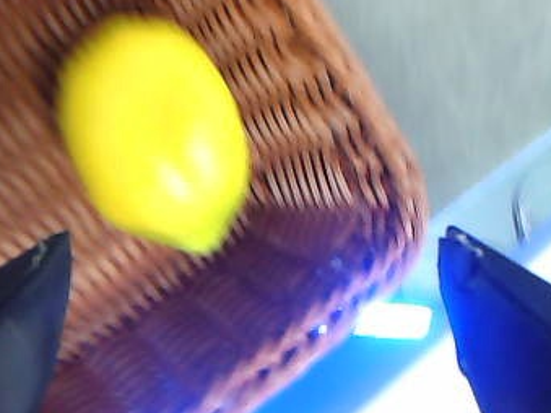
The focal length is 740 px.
> Am I right that the lemon is wider than 0.07 meters? Answer in JSON.
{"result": false}
> The lemon — real length, in m? Answer in JSON.
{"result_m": 0.084}
